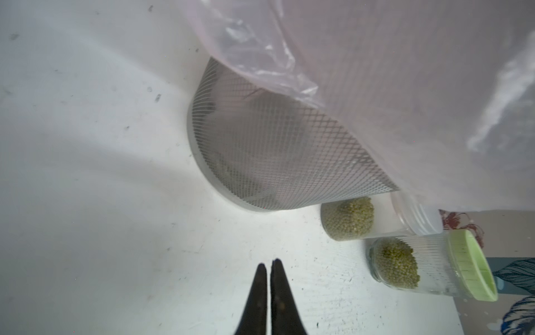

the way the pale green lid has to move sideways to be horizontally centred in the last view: left.
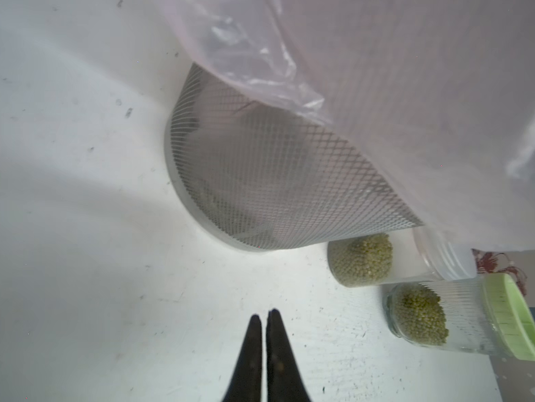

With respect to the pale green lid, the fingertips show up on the left side of the frame.
